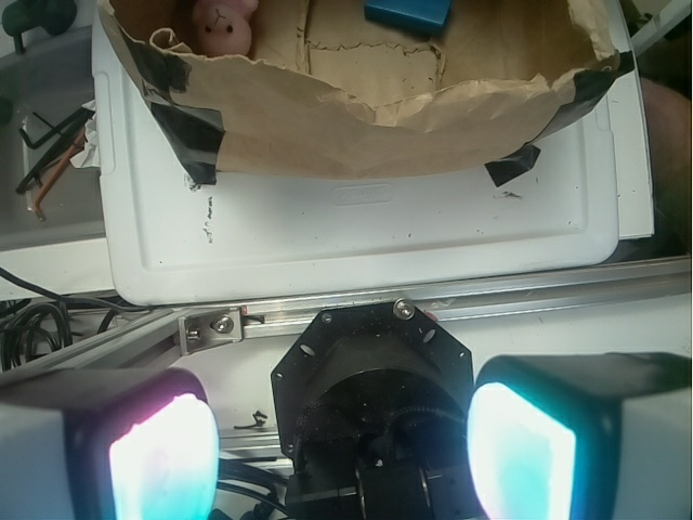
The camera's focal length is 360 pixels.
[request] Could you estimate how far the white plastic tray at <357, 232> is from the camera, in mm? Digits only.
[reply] 282
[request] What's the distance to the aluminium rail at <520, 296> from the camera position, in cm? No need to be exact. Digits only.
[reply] 29
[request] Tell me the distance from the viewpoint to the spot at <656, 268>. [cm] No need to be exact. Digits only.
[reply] 28
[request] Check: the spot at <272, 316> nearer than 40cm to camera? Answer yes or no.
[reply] yes
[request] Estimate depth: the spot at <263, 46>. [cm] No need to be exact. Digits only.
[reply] 27
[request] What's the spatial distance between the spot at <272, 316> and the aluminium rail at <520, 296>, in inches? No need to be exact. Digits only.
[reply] 8
